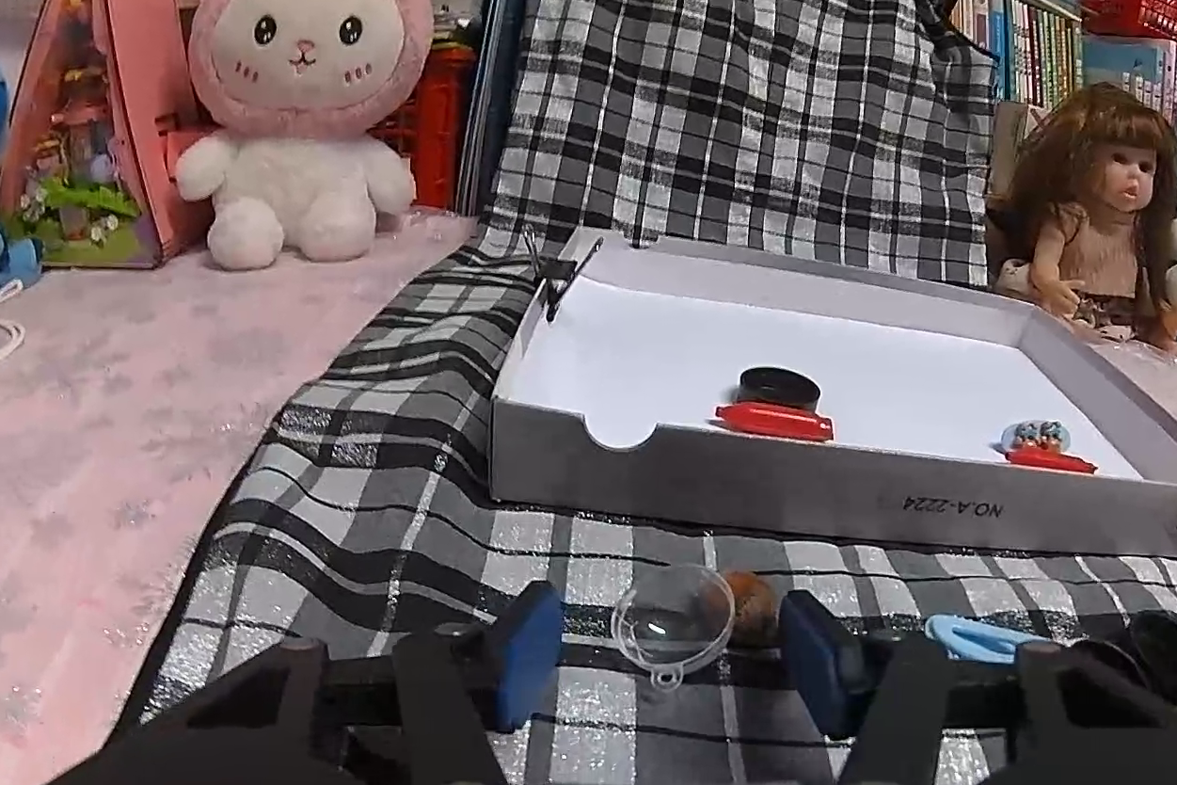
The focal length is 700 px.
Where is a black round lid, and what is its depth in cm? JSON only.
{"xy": [769, 385], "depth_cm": 28.5}
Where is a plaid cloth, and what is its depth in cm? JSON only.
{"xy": [801, 104], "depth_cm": 50.1}
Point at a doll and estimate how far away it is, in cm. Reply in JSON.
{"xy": [1088, 206], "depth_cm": 49.8}
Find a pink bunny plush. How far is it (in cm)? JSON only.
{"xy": [314, 32], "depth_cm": 32.8}
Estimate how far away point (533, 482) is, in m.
0.207
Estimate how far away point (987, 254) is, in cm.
57.4
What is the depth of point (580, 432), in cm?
19.8
